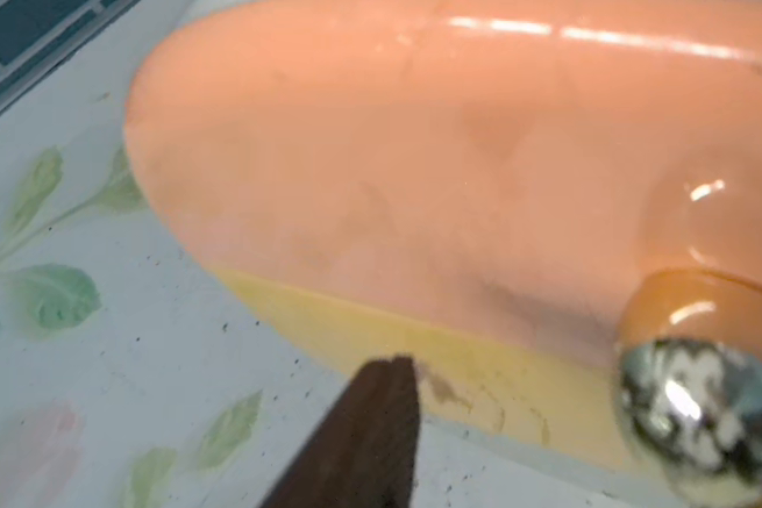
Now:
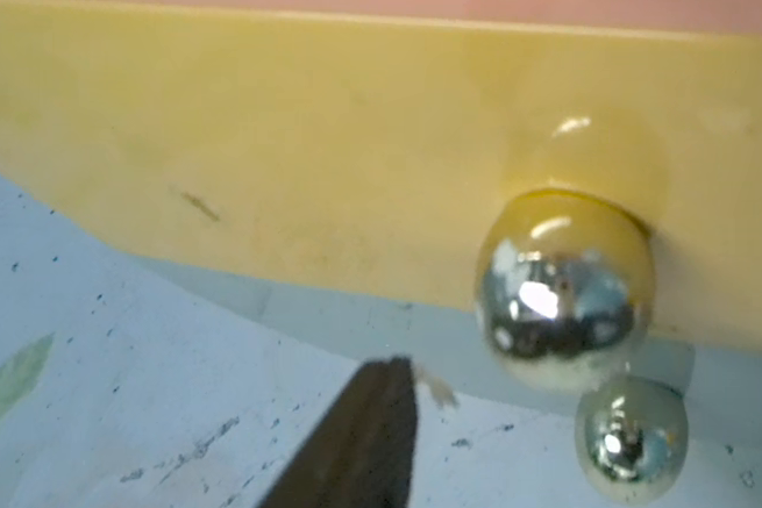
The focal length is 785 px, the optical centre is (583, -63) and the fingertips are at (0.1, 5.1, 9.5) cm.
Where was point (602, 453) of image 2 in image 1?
out of view
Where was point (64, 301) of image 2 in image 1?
[268, 363]
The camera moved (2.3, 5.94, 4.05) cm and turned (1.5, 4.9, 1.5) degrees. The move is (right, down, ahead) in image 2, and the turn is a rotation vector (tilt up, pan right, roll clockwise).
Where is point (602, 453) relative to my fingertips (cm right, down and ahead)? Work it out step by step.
In image 1: out of view, so can't triangulate
Estimated depth ≈ 15.5 cm
Right of the camera ≈ 0.3 cm
Down from the camera ≈ 9.5 cm
Offset = (right, down, depth) − fingertips = (0.3, 9.5, 15.5) − (0.1, 5.1, 9.5) = (0.2, 4.4, 6.0) cm
Between the fingers? no
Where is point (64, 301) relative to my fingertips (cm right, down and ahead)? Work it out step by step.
In image 1: (268, 363)
Lens distortion: small
Without the rotation = (268, 363) rotated by (-1.5, -4.9, -1.5) degrees = (194, 417)
Parallax in x = 194 − 64 = 130 px
Pixels from centre = 194 − 583 = -389 px
Depth = (focal length × move right − pixels from centre × move ahead) / parallax = (785 × 2.3 − (-389) × 4.05) / 130 = (1805.5 − (-1575.45)) / 130 = 3380.95 / 130 = 26.0 cm
Right of the camera ≈ -17.3 cm
Down from the camera ≈ 11.3 cm
Offset = (right, down, depth) − fingertips = (-17.3, 11.3, 26.0) − (0.1, 5.1, 9.5) = (-17.4, 6.2, 16.5) cm
Between the fingers? no
